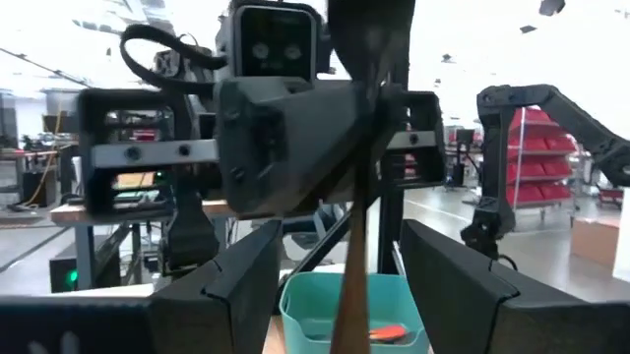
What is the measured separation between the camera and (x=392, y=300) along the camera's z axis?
0.51m

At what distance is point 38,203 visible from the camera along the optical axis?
167.76 inches

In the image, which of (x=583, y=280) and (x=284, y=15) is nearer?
(x=284, y=15)

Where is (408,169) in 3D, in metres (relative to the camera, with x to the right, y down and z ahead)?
(0.054, -0.006, 0.189)

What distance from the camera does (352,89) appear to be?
0.290ft

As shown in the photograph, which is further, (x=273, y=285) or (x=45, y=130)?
(x=45, y=130)

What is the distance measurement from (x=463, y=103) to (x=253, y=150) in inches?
200.58

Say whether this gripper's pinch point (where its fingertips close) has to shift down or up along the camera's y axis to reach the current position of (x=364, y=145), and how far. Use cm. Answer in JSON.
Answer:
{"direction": "up", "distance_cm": 3.0}

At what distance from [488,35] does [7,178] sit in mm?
6706

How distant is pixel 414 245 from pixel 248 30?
0.471 feet

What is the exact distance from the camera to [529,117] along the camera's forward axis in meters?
3.96

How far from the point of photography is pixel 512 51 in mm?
4215

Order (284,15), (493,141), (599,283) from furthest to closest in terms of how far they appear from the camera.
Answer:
(599,283) > (493,141) > (284,15)

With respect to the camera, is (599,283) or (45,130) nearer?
(599,283)

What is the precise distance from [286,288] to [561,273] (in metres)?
3.38

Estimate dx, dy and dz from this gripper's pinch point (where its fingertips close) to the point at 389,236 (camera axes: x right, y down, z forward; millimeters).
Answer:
(124, 87, 483)

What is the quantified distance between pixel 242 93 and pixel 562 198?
539.7 cm

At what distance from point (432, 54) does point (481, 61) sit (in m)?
0.68

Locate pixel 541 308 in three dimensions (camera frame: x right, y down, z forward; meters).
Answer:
(0.036, 0.021, 0.051)

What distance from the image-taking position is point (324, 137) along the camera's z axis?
99mm

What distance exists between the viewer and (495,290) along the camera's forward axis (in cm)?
6.2

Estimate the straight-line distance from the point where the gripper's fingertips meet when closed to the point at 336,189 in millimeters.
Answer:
23

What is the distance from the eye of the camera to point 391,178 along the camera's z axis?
184 mm

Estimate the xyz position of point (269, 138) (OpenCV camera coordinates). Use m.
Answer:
(-0.019, -0.017, 0.130)

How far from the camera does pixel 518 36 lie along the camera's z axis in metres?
4.17

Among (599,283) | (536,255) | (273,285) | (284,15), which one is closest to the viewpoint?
(273,285)

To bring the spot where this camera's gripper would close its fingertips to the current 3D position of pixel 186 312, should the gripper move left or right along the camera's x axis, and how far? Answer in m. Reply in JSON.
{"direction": "left", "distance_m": 0.027}
